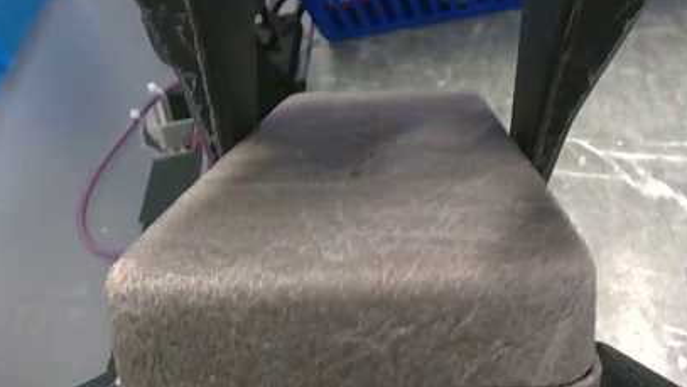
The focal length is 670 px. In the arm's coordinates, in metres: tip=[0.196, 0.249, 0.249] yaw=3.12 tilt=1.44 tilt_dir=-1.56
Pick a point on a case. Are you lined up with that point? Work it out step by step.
Case: at (355, 272)
Spot straight below the gripper: (385, 359)
Offset right in the picture ≈ 0.014 m (measured parallel to the ground, though from here the point appears left of the landing spot)
Offset up in the picture ≈ -0.021 m (measured parallel to the ground, though from here the point appears above the landing spot)
Picture right, in the arm's axes = (cos(yaw), sin(yaw)) = (cos(3.12), sin(3.12)) = (-1.000, 0.022)
Picture up, in the arm's axes = (-sin(yaw), cos(yaw)) = (-0.022, -1.000)
Move = offset right × picture right + offset up × picture up = 0.014 × (-1.000, 0.022) + (-0.021) × (-0.022, -1.000) = (-0.014, 0.021) m
New position = tip + move = (0.196, 0.249) + (-0.014, 0.021) = (0.182, 0.270) m
Length of the move = √((-0.014)² + 0.021²) = 0.025 m
Lined up (within 0.02 m)? 0.025 ≥ 0.02, so no
